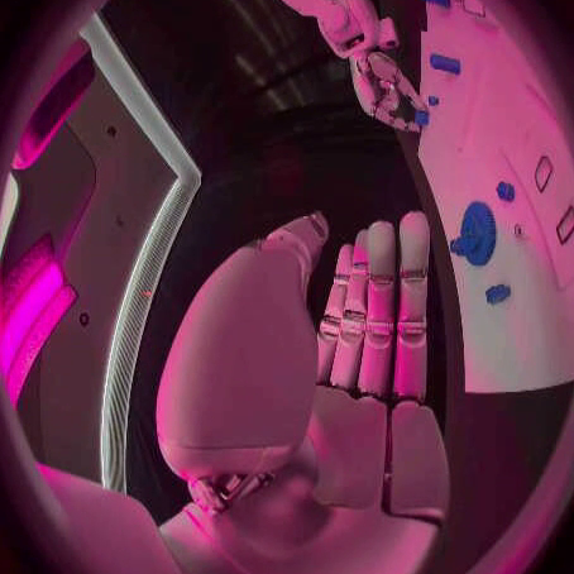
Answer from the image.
So which is further, the spot at pixel [338, 130] or the spot at pixel [171, 245]?
=> the spot at pixel [171, 245]
So which is further, the spot at pixel [249, 151] or the spot at pixel [433, 199]?
=> the spot at pixel [249, 151]
So which is further, the spot at pixel [205, 113] or the spot at pixel [326, 168]?
=> the spot at pixel [205, 113]
what is distance of the spot at pixel [369, 185] to the camera
=> 0.709 m
How much distance lies between the spot at pixel [326, 168] and the spot at pixel [369, 185], point to point?
=> 0.265 m
